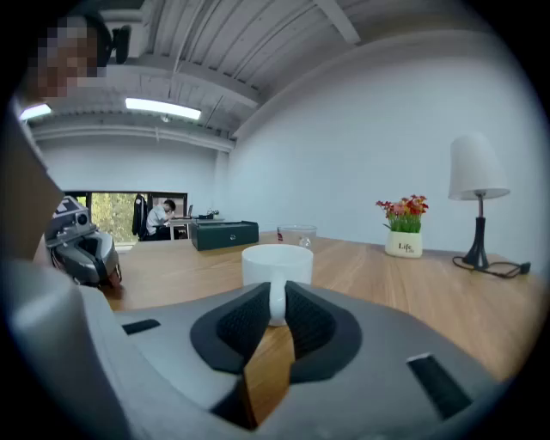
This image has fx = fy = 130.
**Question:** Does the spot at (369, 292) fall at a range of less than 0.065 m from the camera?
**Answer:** no

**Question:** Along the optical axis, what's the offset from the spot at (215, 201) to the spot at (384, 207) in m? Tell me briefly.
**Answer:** Close to -2.80 m.

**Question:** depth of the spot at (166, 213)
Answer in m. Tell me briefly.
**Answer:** Maybe 2.04 m.

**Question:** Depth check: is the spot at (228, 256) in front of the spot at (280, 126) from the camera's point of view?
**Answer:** yes

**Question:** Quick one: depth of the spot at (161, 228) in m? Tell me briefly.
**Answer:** Somewhere near 1.87 m.

